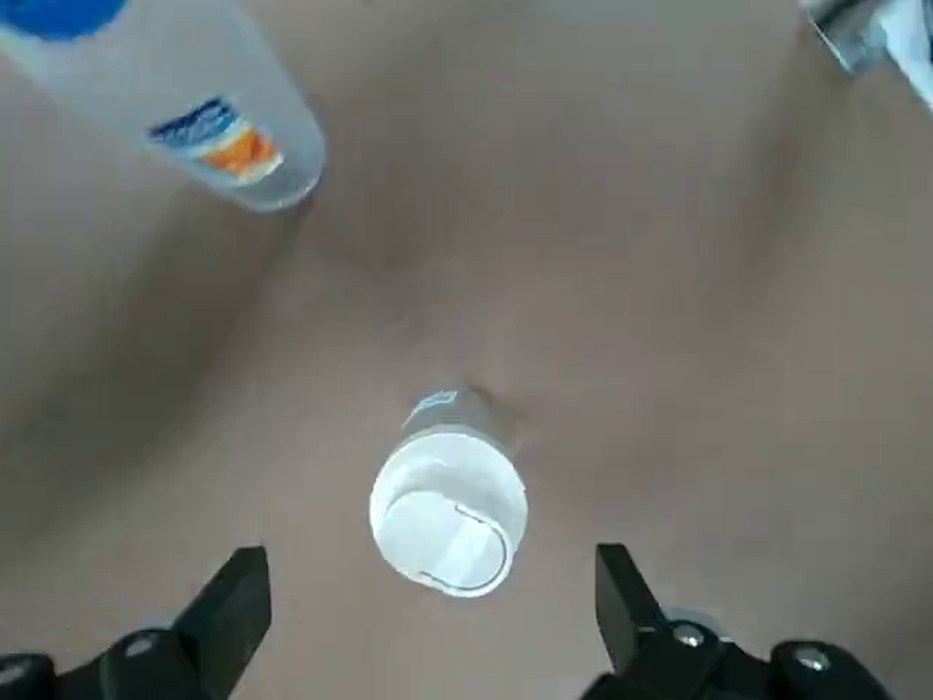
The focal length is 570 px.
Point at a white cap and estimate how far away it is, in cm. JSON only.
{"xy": [448, 506], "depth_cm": 17.7}
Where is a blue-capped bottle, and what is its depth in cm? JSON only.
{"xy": [182, 80], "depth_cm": 23.6}
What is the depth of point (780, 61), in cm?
42.6
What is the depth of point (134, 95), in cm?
22.7
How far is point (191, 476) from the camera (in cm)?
42.7
